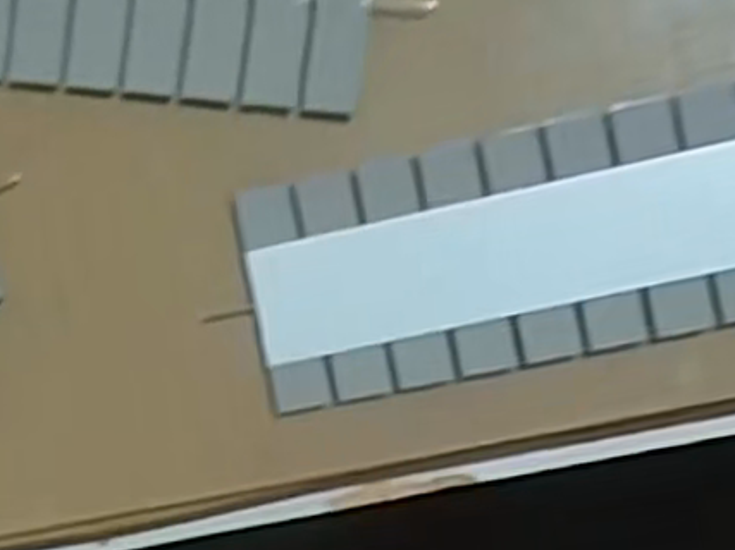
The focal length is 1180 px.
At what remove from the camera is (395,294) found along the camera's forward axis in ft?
0.685

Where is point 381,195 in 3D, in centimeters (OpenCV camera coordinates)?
(0.1, -1.4, 21.1)

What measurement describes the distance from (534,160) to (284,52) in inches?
1.84

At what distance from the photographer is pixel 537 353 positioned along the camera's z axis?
209 millimetres

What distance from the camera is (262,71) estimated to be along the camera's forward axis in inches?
8.32

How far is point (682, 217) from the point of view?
0.209 meters

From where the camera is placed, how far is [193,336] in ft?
0.691

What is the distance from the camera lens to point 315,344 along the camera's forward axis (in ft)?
0.681

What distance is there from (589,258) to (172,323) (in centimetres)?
7.2

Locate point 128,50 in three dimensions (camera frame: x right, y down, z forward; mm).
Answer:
(-43, -40, 212)

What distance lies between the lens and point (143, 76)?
0.211m

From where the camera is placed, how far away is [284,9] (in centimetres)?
21.2

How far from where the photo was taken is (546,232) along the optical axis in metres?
0.210

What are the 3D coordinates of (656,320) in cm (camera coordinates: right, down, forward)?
(4.7, 0.8, 20.9)
